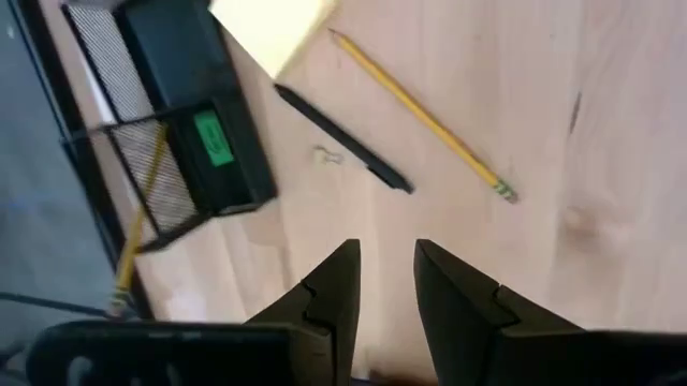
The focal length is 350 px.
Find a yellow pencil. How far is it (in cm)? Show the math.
Location: (373, 69)
Edge pixels: (332, 30), (516, 200)
Size in the image = √((516 - 332)² + (200 - 30)²) = 251 px
Physical size ≈ 19.1 cm
Depth = focal length × physical size / size in the image = 350 × 19.1 / 251 = 26.6 cm
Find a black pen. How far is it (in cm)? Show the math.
Location: (378, 166)
Edge pixels: (275, 84), (410, 192)
Size in the image = √((410 - 275)² + (192 - 84)²) = 173 px
Physical size ≈ 14.4 cm
Depth = focal length × physical size / size in the image = 350 × 14.4 / 173 = 29.1 cm
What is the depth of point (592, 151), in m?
0.24
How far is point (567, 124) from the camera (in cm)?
23.5
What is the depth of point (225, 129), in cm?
28.8
